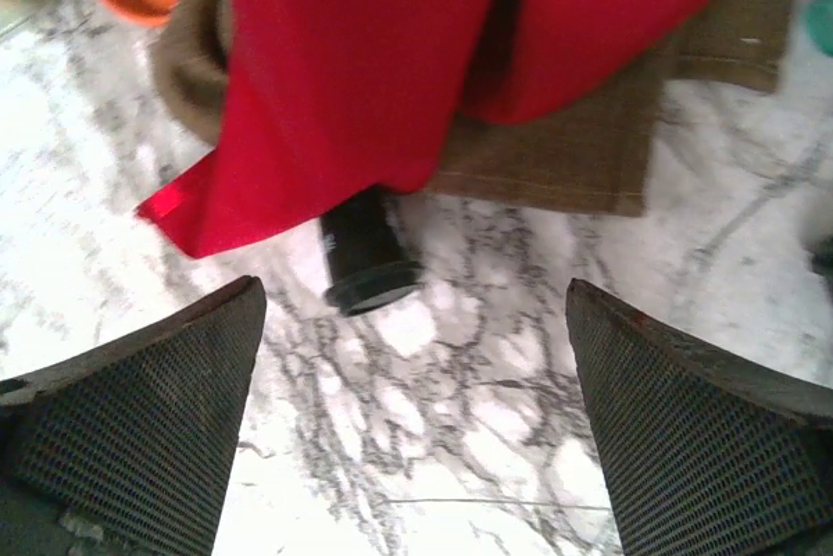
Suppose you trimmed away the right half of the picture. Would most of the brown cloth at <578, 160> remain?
No.
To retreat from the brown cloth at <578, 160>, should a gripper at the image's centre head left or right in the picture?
Left.
